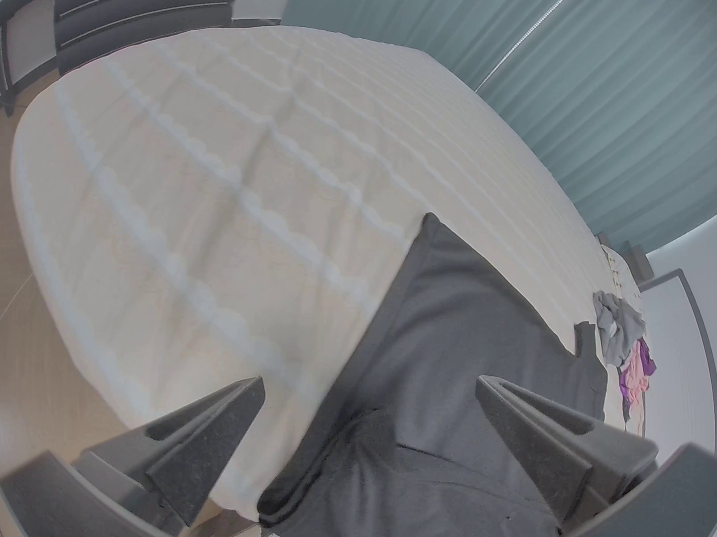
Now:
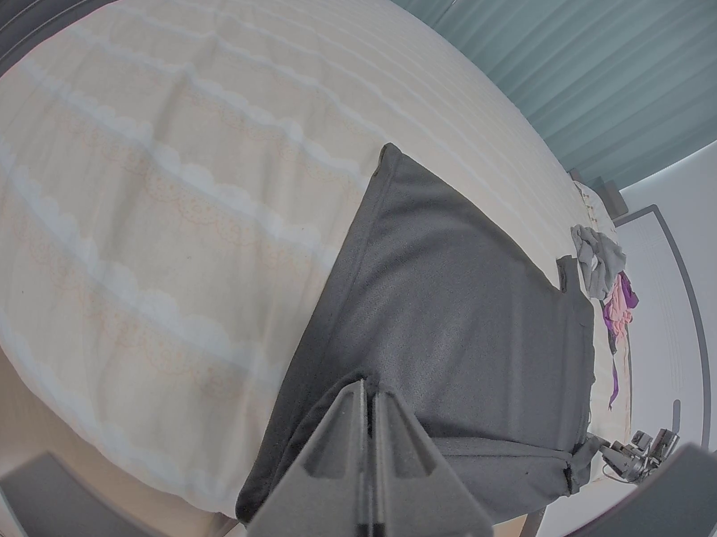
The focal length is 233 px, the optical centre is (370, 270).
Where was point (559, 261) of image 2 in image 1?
[577, 327]
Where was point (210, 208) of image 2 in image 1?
[283, 251]
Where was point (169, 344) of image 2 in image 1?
[234, 355]
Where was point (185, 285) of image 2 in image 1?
[256, 310]
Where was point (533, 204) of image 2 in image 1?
[556, 270]
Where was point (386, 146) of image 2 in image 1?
[427, 215]
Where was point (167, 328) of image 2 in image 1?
[235, 342]
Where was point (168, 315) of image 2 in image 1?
[237, 331]
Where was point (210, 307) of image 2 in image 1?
[273, 331]
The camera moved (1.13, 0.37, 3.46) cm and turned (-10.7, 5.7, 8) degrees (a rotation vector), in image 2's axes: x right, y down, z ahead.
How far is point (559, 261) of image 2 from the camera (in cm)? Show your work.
Match in image 1: (577, 327)
Lens distortion: too large to triangulate
Estimated depth ~ 38.0 cm
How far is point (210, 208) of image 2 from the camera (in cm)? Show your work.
Match in image 1: (283, 251)
Lens distortion: too large to triangulate
Estimated depth ~ 11.9 cm
